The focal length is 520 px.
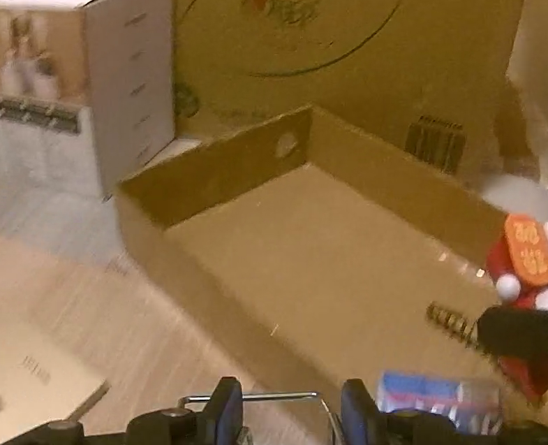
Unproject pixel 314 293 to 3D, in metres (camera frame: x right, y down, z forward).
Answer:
(0.030, 0.052, 0.380)

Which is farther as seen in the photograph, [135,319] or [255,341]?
[135,319]

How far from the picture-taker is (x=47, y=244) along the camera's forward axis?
1.326 feet

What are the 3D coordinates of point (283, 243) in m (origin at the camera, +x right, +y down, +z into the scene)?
(0.008, 0.017, 0.421)

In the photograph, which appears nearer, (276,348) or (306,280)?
(276,348)

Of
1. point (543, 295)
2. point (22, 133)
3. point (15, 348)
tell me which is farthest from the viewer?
point (22, 133)

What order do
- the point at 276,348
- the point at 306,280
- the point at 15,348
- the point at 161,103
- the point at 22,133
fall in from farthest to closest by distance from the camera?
the point at 161,103, the point at 22,133, the point at 306,280, the point at 15,348, the point at 276,348

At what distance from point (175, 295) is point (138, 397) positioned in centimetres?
8.0

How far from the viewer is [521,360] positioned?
0.162 meters

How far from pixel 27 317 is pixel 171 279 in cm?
11.3

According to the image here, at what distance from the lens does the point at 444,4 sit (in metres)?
0.389

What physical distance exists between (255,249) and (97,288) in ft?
0.420

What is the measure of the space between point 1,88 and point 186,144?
0.205m

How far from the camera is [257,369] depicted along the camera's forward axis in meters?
0.301

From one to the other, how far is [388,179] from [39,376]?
32.0 centimetres

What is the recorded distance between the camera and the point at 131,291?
0.371m

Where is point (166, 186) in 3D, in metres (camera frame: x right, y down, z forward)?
(-0.084, -0.029, 0.403)

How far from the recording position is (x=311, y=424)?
0.280m

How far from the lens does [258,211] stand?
45.2 cm

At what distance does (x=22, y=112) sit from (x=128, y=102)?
0.325 ft

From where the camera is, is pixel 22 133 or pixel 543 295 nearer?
pixel 543 295

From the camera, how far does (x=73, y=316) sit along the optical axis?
0.347m

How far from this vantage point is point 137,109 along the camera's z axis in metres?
0.467
